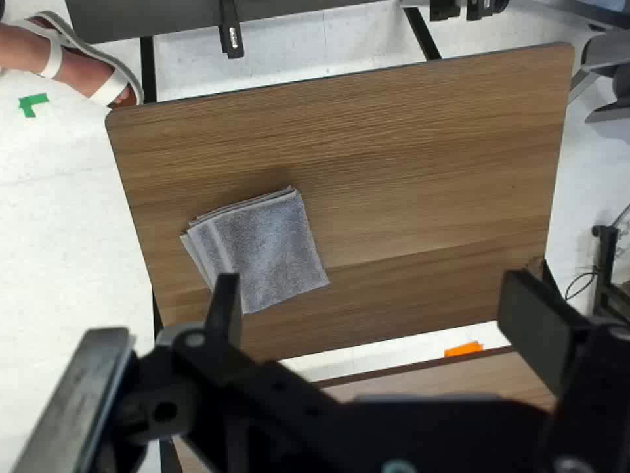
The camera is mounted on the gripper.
Quick one: depth of the pale floor at (22,282)?
A: 226.8 in
B: 27.9 in
C: 112.8 in
D: 56.1 in
D
Between the pale floor at (22,282) and the spot at (355,286), what's the distance?
A: 45.3 in
B: 90.1 in
C: 63.9 in
D: 127.2 in
A
Depth comparison between the spot at (545,45) and the spot at (590,177): which is farther?
A: the spot at (545,45)
B: the spot at (590,177)
B
The spot at (552,337) and the large rectangular table at (396,184): which of them is farther from the lens?
A: the spot at (552,337)
B: the large rectangular table at (396,184)
B
Estimate how far the spot at (552,337) lies from the large rectangular table at (396,184) in the physical scene.
A: 23.4 in
B: 15.3 in
C: 10.0 in
D: 6.5 in
A
Find out if the spot at (107,192) is farther than 97 in from the camera
A: Yes
B: No
B
Find the distance between the spot at (548,107) and the camera.
A: 15.9 in
B: 27.6 in
B
